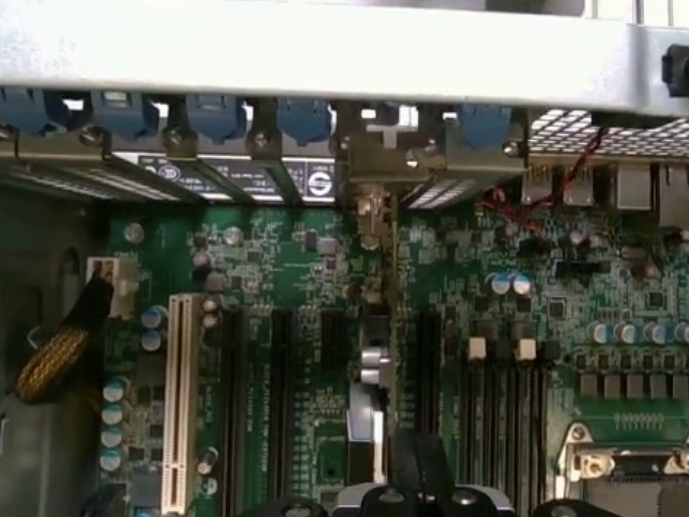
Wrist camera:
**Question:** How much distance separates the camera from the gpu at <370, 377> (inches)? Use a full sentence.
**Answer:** The gpu at <370, 377> appears at a camera distance of 7.8 in.

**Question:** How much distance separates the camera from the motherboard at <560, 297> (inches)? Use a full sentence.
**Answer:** The motherboard at <560, 297> appears at a camera distance of 9.8 in.

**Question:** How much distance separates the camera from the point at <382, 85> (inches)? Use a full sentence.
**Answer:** The point at <382, 85> appears at a camera distance of 3.8 in.

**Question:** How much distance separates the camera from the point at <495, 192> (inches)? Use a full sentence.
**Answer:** The point at <495, 192> appears at a camera distance of 9.0 in.

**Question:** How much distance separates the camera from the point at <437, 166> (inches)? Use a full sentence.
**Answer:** The point at <437, 166> appears at a camera distance of 5.6 in.

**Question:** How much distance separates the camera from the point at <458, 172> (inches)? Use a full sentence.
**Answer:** The point at <458, 172> appears at a camera distance of 5.7 in.

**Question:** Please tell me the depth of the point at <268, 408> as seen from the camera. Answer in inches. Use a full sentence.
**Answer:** The camera depth at the point at <268, 408> is 9.7 in.

